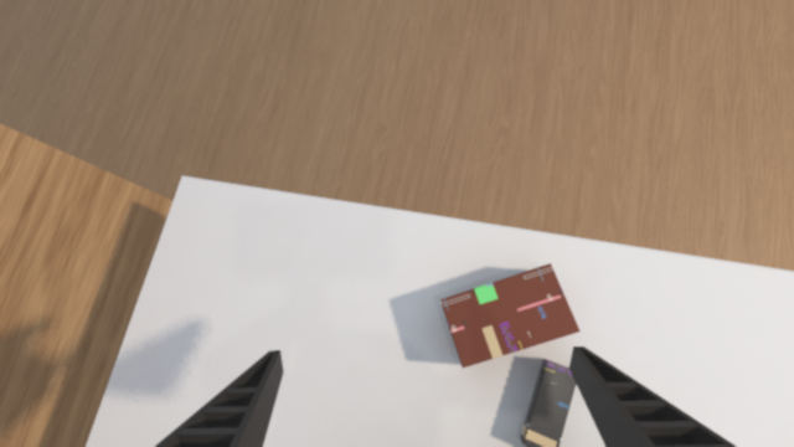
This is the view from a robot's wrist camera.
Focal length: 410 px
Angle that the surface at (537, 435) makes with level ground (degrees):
0 deg
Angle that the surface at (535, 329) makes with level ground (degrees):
0 deg
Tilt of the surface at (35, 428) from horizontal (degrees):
90 deg
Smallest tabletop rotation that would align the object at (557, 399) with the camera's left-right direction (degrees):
69 deg
